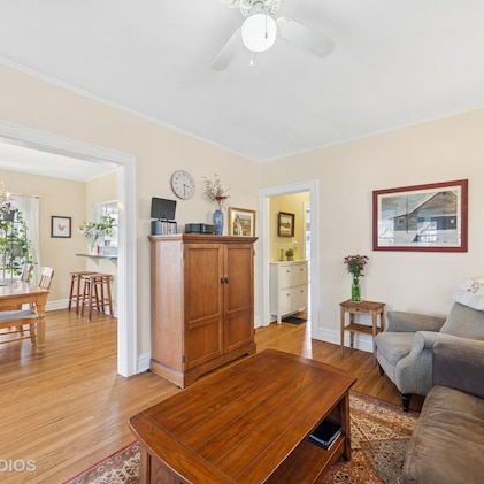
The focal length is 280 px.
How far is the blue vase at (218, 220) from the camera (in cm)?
342.2
